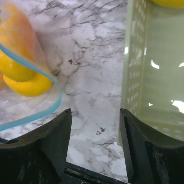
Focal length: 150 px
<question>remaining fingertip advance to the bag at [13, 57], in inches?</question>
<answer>~2.4 in</answer>
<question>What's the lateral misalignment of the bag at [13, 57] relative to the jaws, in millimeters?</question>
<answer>96 mm to the left</answer>
